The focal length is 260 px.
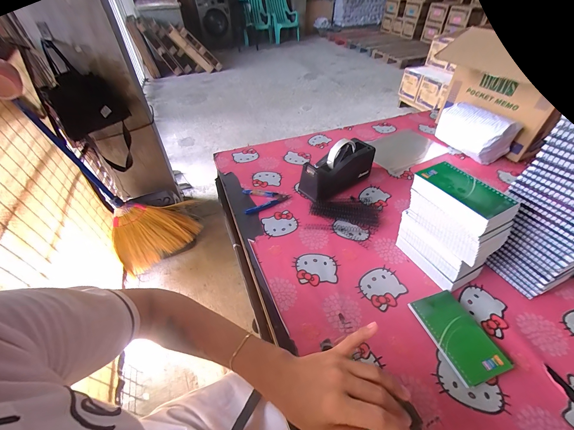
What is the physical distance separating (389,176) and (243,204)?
1.398 ft

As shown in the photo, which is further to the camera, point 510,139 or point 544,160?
point 510,139

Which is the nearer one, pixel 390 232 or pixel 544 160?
pixel 544 160

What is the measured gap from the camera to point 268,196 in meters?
0.657

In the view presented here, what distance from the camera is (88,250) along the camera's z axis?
3.307 ft

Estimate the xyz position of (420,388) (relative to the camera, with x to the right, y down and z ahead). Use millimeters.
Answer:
(189, 245, 364)

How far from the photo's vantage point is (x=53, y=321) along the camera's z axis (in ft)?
0.778

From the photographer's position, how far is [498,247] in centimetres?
43.2

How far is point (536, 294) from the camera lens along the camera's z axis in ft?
1.476

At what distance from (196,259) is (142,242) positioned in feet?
1.127

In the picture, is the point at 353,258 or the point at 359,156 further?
the point at 359,156

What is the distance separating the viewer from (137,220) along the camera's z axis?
1.304 metres

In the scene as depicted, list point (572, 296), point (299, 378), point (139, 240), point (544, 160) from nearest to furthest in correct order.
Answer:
1. point (299, 378)
2. point (544, 160)
3. point (572, 296)
4. point (139, 240)

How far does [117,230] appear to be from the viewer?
1.276m

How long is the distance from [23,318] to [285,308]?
331 millimetres

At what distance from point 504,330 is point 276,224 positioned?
17.79 inches

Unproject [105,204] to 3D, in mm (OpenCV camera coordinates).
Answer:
(-927, -54, 1315)

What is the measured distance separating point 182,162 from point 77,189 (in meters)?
1.290

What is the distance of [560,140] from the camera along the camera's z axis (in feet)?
1.170

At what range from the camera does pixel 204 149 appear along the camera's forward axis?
2.675m

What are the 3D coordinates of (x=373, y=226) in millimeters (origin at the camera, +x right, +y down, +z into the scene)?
(198, 26, 586)

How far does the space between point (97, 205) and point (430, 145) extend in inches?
57.80

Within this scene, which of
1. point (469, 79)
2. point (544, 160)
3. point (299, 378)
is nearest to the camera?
point (299, 378)
